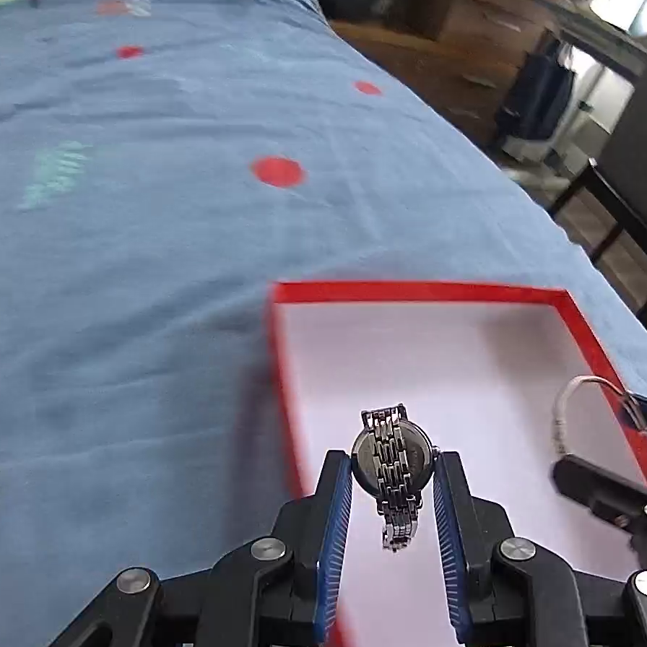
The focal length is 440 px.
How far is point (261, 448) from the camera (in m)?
0.20
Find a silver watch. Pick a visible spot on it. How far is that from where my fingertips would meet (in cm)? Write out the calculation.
Where the fingertips would meet: pixel (389, 465), depth ≈ 13.1 cm
Silver watch: pixel (391, 452), depth ≈ 11.6 cm
Ahead = object depth - fingertip depth = 11.6 - 13.1 = -1.5 cm
Right of the fingertips ≈ 0.0 cm
Down from the fingertips ≈ -0.8 cm
Distance = sqrt(ahead^2 + right^2 + down^2) = sqrt((-1.5)^2 + 0.0^2 + (-0.8)^2) = 1.7 cm
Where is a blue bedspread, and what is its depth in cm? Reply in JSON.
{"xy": [63, 204], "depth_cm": 24.0}
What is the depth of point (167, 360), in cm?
20.4
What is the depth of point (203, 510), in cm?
16.7
